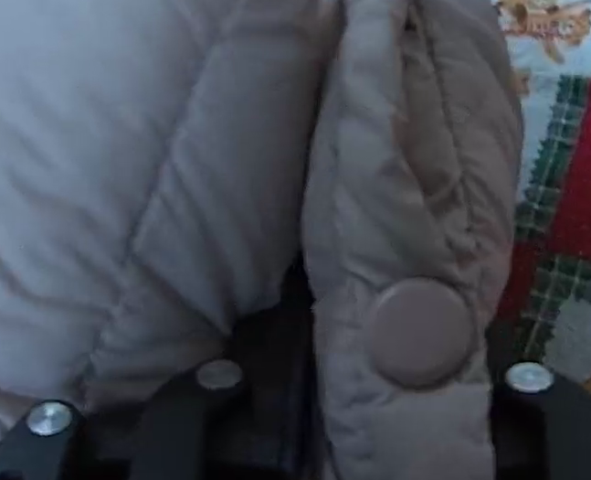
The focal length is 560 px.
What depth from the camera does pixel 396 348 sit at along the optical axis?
7.6cm

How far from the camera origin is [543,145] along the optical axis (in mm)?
180

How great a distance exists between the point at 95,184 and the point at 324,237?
38 millimetres

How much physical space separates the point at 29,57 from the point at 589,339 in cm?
15.5

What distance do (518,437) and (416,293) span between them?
0.086 feet

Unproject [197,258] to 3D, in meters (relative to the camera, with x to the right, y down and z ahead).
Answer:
(-0.016, 0.003, 0.091)

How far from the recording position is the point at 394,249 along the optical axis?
8.1 centimetres

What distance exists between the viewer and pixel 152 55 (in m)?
0.09

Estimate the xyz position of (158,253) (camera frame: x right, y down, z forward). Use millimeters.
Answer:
(-22, 3, 89)

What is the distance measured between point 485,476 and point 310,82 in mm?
69

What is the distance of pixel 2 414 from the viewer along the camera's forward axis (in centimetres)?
8.6

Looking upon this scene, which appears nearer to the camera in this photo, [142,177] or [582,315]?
[142,177]

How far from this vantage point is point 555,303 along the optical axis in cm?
15.2

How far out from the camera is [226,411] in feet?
0.26

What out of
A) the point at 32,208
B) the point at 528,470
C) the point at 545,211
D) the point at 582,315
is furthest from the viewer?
the point at 545,211

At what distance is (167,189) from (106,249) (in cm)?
1.4

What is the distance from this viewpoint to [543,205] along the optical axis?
0.555 feet

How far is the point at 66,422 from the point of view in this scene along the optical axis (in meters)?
0.07

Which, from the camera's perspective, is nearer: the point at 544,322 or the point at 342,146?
the point at 342,146

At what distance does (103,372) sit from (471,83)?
0.08m

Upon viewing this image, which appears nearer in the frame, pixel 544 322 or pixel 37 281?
pixel 37 281

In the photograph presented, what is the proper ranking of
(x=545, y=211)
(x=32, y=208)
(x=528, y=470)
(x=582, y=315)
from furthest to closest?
1. (x=545, y=211)
2. (x=582, y=315)
3. (x=32, y=208)
4. (x=528, y=470)

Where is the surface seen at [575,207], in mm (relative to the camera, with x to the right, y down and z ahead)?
(88, -8, 163)
